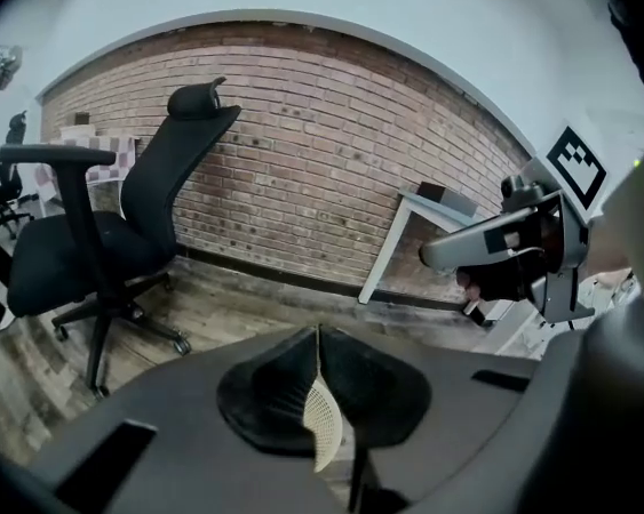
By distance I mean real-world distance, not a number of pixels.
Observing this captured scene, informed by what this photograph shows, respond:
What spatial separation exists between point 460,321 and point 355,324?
1.033 meters

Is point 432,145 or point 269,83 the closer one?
point 269,83

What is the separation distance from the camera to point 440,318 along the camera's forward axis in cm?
122.4

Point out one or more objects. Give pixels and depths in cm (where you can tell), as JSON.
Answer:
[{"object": "brick wall", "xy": [324, 168], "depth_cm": 78.6}, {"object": "chair", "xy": [119, 237]}]

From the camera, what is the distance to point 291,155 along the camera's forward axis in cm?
74.8

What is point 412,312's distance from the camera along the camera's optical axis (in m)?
1.205

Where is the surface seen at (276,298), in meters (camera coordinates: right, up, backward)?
(-0.263, -0.245, -0.977)

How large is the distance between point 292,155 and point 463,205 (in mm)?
871

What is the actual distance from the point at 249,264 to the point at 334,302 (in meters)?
0.586

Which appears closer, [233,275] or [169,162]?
[169,162]

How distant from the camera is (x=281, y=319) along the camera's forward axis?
34.29 inches

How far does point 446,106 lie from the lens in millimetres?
614

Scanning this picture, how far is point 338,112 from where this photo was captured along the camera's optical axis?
65.3 centimetres

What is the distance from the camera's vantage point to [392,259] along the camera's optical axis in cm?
107.1

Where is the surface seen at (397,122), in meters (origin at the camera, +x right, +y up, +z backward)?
(0.383, 0.659, -0.676)

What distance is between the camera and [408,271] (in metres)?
1.122

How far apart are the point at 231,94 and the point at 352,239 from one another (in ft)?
3.321

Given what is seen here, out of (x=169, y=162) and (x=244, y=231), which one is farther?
(x=244, y=231)
